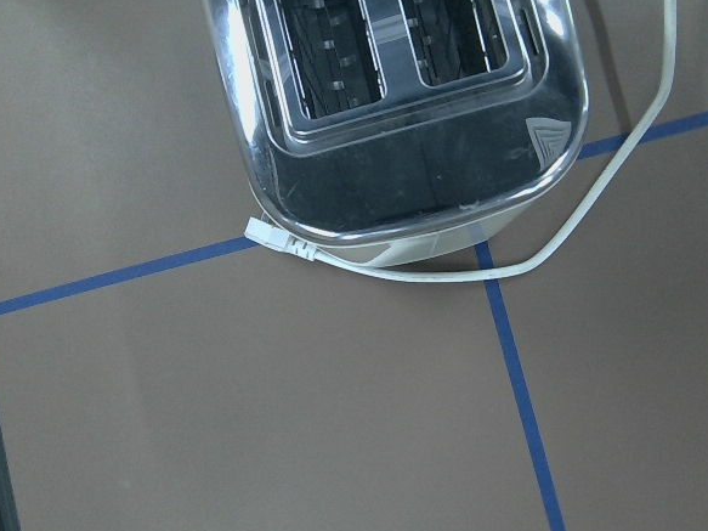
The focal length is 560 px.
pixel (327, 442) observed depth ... 40.3 cm
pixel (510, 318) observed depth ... 39.7 cm
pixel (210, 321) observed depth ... 41.8 cm
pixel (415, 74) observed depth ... 22.5 cm
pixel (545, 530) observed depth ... 38.4 cm
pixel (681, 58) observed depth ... 39.7 cm
